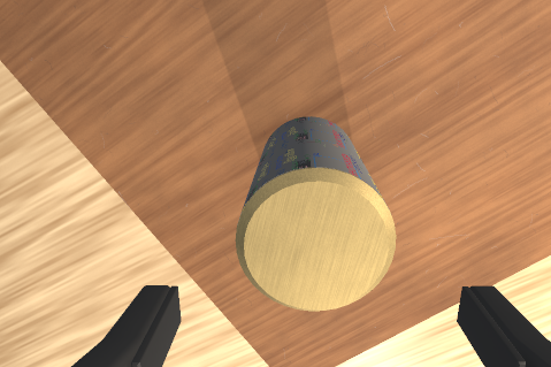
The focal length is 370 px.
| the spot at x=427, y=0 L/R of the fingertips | Right. |
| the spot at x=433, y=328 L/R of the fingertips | Right. |
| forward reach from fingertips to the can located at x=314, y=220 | 1.0 inches. |
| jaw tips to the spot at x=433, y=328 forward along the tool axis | 5.9 inches. |
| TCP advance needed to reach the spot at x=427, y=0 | 5.7 inches. |
